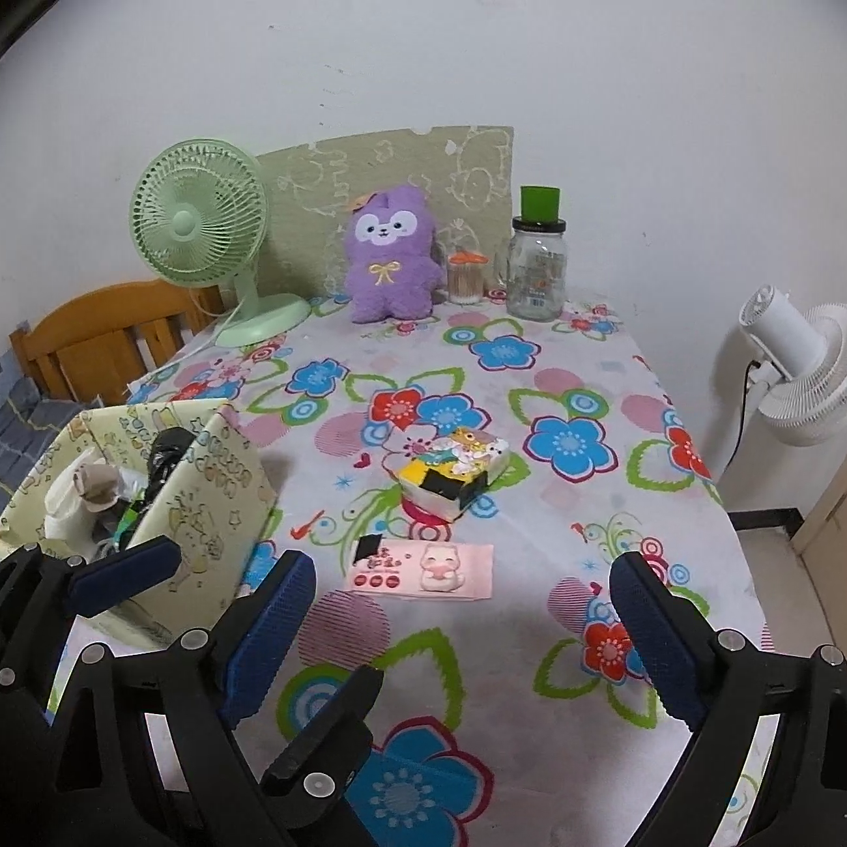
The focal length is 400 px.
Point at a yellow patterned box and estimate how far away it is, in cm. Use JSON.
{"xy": [440, 481], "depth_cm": 27.6}
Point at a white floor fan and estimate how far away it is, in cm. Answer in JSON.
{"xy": [795, 342], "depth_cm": 46.5}
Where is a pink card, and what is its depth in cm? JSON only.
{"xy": [404, 569], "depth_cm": 24.1}
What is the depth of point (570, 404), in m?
0.383
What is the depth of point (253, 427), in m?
0.371
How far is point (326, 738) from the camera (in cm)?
7.5
